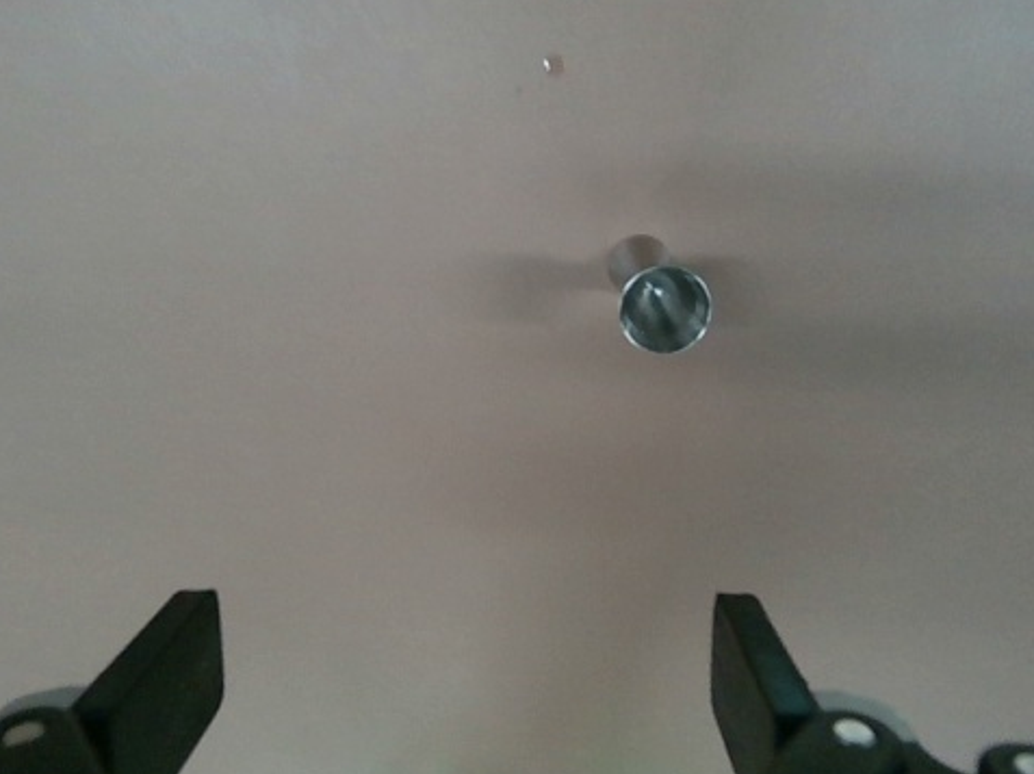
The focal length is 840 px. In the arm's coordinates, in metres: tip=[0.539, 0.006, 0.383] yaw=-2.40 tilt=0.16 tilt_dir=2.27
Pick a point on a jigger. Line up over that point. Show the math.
Jigger: pixel (662, 304)
Going straight down, the gripper lands at: (507, 275)
Offset right in the picture ≈ 0.082 m
Offset up in the picture ≈ 0.004 m
Picture right, in the arm's axes = (cos(yaw), sin(yaw)) = (cos(-2.40), sin(-2.40)) = (-0.737, -0.675)
Picture up, in the arm's axes = (-sin(yaw), cos(yaw)) = (0.675, -0.737)
Move = offset right * picture right + offset up * picture up = 0.082 * (-0.737, -0.675) + 0.004 * (0.675, -0.737) = (-0.058, -0.058) m
Goal = tip + move = (0.539, 0.006) + (-0.058, -0.058) = (0.481, -0.052) m
Distance to move = sqrt((-0.058)^2 + (-0.058)^2) = 0.082 m
Lined up before the move (within 0.02 m)? 0.082 >= 0.02, so no
